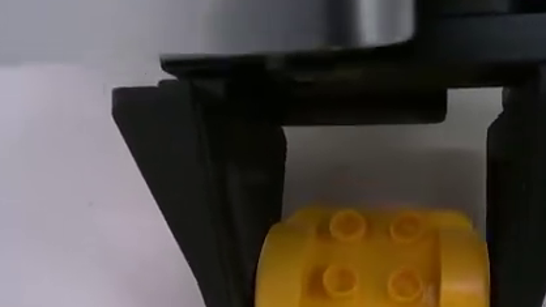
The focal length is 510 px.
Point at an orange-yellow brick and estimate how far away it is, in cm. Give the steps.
Position in the image: (344, 273)
Opposite edges: (259, 269), (488, 291)
Size in pixels = sqrt((488 - 259)**2 + (291 - 269)**2) = 230 px
Real size ~ 5.4 cm
Depth = focal length * real size / size in pixels = 510 * 5.4 / 230 = 12.0 cm
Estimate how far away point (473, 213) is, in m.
0.163
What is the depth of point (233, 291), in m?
0.119
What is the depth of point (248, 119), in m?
0.125
